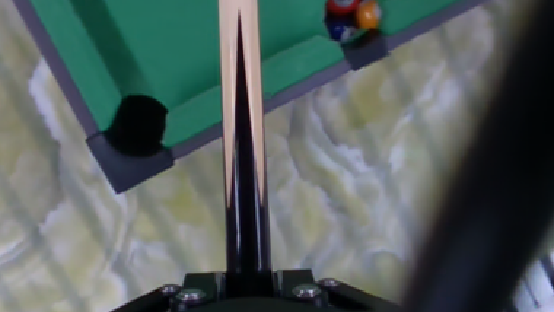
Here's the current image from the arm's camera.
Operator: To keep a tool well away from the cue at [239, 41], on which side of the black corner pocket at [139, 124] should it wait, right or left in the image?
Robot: Left.
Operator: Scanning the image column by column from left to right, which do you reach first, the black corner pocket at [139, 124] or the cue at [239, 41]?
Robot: The black corner pocket.
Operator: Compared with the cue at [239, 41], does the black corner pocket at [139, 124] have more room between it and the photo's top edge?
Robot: Yes.
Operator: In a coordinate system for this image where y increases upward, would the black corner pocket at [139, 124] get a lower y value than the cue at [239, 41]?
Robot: Yes.
